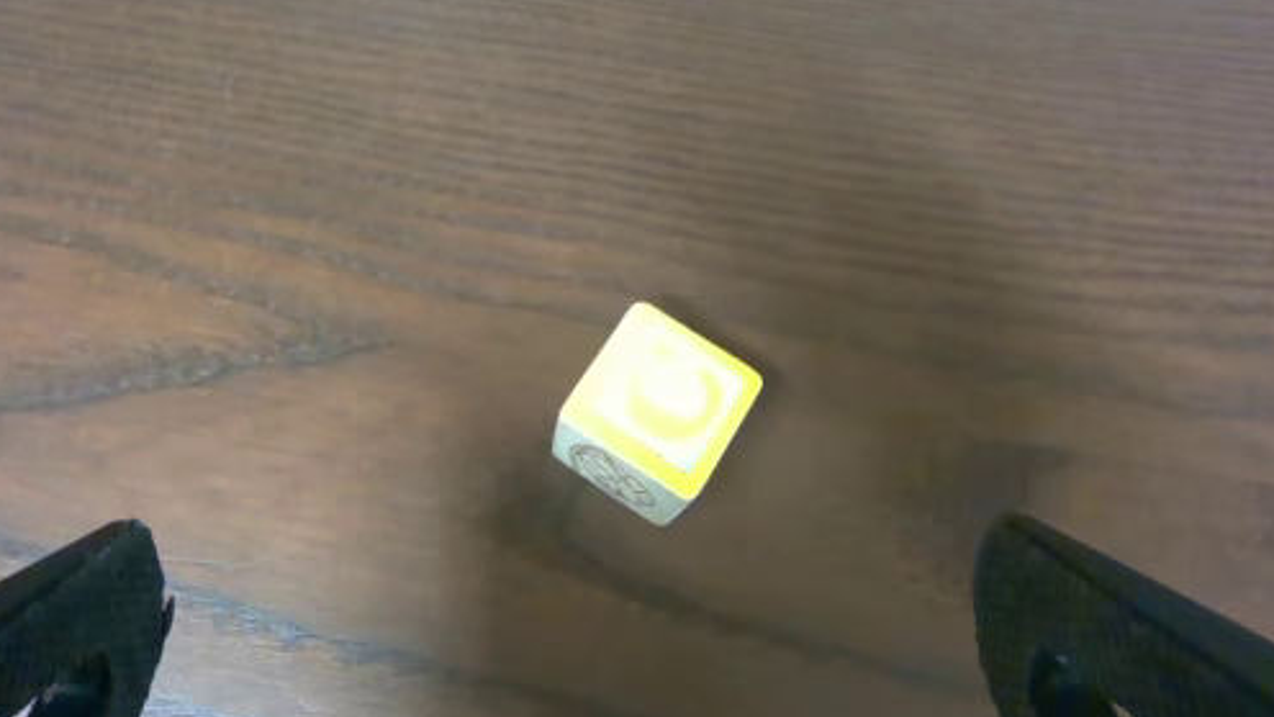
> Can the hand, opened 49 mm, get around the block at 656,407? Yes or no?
Yes.
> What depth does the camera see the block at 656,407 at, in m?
Its depth is about 0.159 m.
